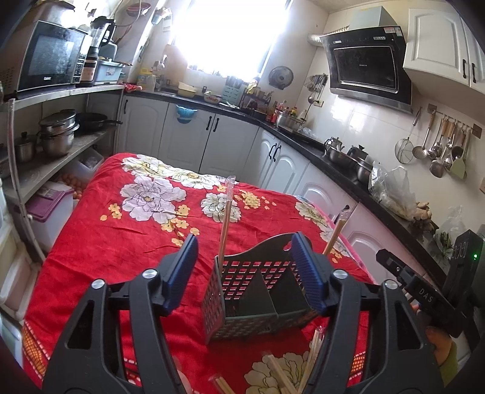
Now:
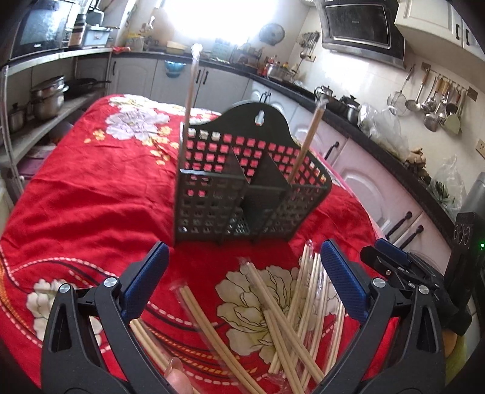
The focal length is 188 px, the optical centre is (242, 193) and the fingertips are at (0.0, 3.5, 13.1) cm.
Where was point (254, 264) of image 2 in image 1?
[274, 354]
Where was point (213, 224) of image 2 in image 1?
[242, 332]
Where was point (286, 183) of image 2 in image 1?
[307, 306]
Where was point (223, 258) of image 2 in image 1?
[249, 352]
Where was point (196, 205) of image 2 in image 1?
[232, 327]
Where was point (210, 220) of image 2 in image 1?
[241, 331]
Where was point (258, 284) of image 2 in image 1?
[276, 369]
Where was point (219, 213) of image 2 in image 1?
[249, 327]
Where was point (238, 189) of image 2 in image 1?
[268, 318]
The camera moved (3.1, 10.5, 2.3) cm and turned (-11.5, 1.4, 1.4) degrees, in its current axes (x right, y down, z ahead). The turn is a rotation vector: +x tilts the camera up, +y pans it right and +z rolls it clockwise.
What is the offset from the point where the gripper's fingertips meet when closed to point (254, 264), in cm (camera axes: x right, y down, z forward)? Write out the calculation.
Match in image 1: (274, 354)
Lens distortion: too large to triangulate
Depth by eye ≈ 22.2 cm
Right of the camera ≈ 1.6 cm
Down from the camera ≈ 8.8 cm
From the fingertips = (right, down, depth) - fingertips = (1.6, 8.8, 22.2) - (0.0, 3.5, 13.1) = (1.6, 5.3, 9.1) cm
If I closed now, would that point be between the fingertips? no
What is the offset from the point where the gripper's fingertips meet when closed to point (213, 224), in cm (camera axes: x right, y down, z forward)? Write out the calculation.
Match in image 1: (242, 332)
Lens distortion: too large to triangulate
Depth by eye ≈ 20.6 cm
Right of the camera = (x - centre x) × depth / focal length = (213 - 242) × 20.6 / 188 = -3.2 cm
Down from the camera = (y - centre y) × depth / focal length = (224 - 193) × 20.6 / 188 = 3.4 cm
From the fingertips = (right, down, depth) - fingertips = (-3.2, 3.4, 20.6) - (0.0, 3.5, 13.1) = (-3.2, -0.1, 7.5) cm
If I closed now, would that point be between the fingertips? no
